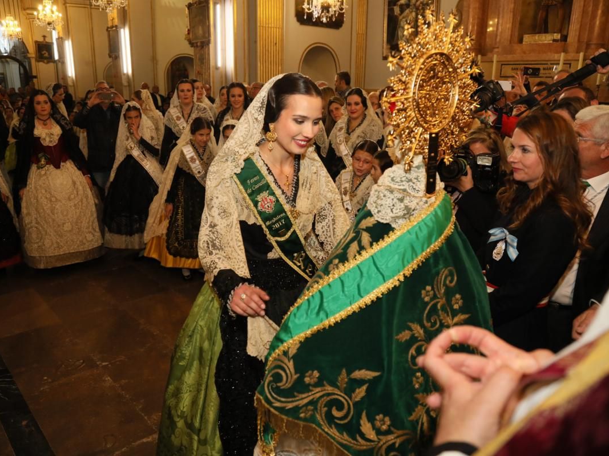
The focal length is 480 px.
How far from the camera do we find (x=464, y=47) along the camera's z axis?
1.13 m

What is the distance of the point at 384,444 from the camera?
111 centimetres

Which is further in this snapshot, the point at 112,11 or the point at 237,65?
the point at 112,11

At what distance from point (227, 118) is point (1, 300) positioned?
3293 millimetres

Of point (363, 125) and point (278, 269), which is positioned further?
point (363, 125)

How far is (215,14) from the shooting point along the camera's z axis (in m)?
11.4

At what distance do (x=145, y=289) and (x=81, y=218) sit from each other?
45.4 inches

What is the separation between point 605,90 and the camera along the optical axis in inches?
283

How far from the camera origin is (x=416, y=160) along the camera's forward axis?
3.76 ft

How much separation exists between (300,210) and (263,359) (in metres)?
0.62

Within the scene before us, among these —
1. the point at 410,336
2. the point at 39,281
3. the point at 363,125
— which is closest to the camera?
the point at 410,336

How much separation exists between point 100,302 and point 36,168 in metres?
1.63

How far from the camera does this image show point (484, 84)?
309 cm

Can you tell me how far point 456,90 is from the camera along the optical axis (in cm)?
115

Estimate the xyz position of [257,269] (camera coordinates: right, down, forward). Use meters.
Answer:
(-0.19, 0.17, 1.93)

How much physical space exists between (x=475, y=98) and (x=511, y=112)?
2.55 m

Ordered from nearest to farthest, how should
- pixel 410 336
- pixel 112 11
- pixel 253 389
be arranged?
pixel 410 336 → pixel 253 389 → pixel 112 11

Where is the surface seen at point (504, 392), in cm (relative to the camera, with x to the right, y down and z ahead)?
(22, 18, 53)

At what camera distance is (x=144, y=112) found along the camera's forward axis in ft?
20.9

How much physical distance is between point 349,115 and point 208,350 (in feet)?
14.3

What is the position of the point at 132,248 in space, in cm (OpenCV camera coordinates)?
(-203, 25, 558)

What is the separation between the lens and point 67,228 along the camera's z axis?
194 inches
